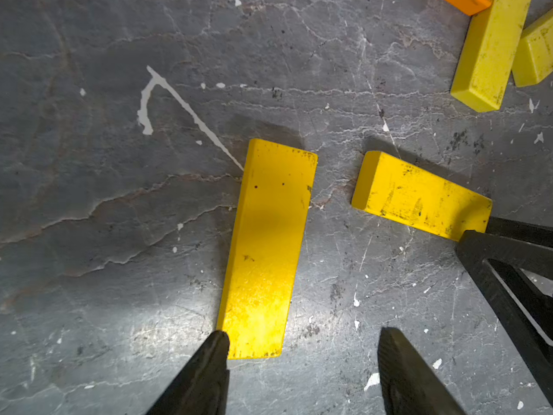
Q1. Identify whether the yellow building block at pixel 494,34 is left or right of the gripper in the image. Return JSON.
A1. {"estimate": "right"}

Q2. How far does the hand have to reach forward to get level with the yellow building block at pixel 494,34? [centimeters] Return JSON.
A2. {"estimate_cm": 12.4}

